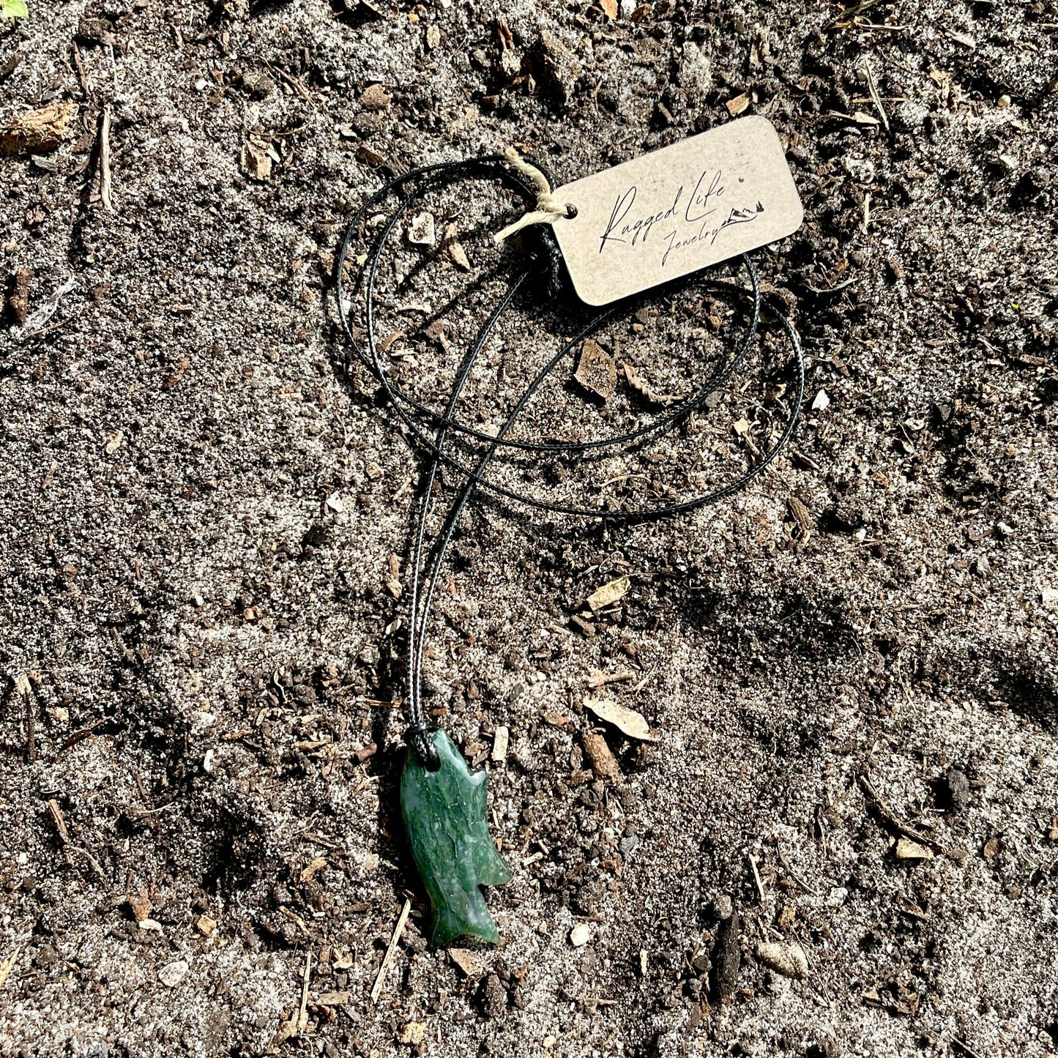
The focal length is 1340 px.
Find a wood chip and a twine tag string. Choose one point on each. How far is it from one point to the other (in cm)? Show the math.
Wood chip: at (390, 951), depth ~ 32.5 cm
Twine tag string: at (543, 199), depth ~ 33.5 cm
Offset across the image ~ 18.8 cm
Depth offset = 33.5 - 32.5 = 1.0 cm
Total distance = sqrt(offset across the image**2 + depth offset**2) = sqrt(18.8**2 + 1.0**2) = 18.8 cm
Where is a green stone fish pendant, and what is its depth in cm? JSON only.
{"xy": [451, 841], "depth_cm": 32.2}
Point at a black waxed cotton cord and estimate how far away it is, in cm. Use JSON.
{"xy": [492, 444], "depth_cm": 34.2}
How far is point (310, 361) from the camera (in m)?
0.338
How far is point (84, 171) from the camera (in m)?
0.327
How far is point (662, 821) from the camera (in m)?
0.333
